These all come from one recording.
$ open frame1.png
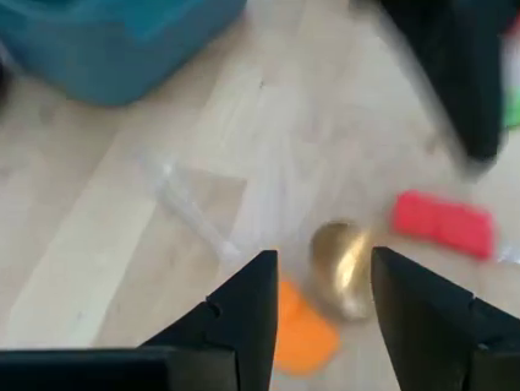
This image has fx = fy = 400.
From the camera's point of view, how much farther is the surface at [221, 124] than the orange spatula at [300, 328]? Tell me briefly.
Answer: 8.3 cm more distance.
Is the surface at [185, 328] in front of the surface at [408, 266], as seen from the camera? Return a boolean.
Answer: true
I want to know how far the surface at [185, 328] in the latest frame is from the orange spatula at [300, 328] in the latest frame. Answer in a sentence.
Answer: It's about 14.8 cm.
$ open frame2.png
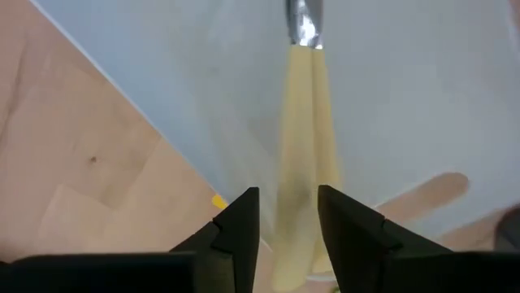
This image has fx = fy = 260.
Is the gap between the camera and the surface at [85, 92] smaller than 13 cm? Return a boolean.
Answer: false
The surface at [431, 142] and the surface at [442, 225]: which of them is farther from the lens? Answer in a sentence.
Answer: My answer is the surface at [442, 225].
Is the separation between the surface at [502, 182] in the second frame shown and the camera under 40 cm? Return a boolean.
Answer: true
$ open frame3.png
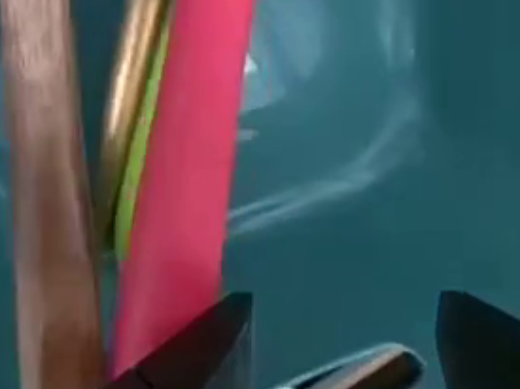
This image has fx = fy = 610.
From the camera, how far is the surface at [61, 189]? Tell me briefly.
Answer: 9.9 cm from the camera.
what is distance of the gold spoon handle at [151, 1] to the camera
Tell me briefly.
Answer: 11.0 cm or so.
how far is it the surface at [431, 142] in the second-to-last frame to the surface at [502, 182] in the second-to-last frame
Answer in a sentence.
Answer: My estimate is 8.2 cm.
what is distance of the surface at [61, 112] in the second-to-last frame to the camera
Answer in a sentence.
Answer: Its depth is about 17.7 cm.
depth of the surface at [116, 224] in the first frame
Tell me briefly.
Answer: Approximately 23.7 cm.
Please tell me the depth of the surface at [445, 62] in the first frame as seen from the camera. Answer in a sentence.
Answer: Its depth is about 10.2 cm.
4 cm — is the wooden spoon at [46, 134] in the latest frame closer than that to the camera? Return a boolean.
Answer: false
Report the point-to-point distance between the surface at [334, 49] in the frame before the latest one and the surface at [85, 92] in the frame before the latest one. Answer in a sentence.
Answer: My estimate is 16.1 cm.
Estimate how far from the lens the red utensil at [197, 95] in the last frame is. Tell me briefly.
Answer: 9.1 cm or so.
